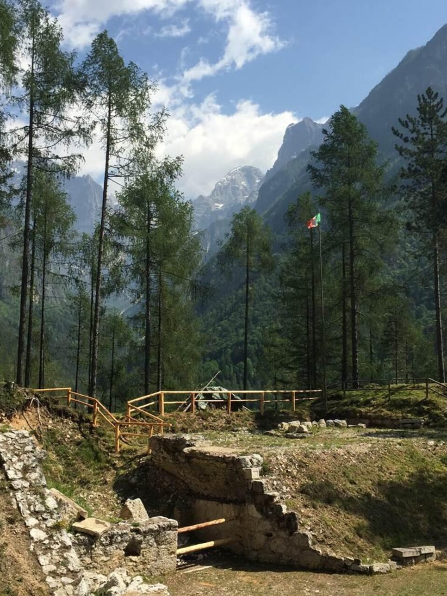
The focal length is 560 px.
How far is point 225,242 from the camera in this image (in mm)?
37968

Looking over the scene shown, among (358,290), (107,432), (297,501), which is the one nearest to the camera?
(297,501)

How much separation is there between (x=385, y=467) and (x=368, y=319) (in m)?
15.7

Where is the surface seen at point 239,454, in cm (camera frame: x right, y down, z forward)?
(48, 471, 1680)

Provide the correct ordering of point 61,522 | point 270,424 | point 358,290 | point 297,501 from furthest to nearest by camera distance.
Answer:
point 358,290 → point 270,424 → point 297,501 → point 61,522

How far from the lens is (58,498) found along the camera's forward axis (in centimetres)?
1368

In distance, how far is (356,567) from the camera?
1389cm

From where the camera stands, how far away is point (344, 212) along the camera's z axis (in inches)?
1215

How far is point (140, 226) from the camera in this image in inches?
1149

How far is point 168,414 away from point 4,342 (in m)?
47.7

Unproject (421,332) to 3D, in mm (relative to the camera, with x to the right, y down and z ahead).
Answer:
(19827, 3462, 55271)

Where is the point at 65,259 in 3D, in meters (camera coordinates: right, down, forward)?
(-8.43, -2.04, 30.53)

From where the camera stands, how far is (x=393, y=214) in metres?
31.1

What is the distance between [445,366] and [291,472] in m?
38.6

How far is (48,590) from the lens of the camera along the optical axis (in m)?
9.38

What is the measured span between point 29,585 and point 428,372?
43468mm

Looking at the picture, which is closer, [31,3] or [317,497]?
[317,497]

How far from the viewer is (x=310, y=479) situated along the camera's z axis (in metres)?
16.3

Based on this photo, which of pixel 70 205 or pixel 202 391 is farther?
pixel 70 205

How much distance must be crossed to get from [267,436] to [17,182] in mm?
15330

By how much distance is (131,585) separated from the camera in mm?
11992

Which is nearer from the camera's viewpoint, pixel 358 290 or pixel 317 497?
pixel 317 497

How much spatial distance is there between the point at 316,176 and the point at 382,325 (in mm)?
10127
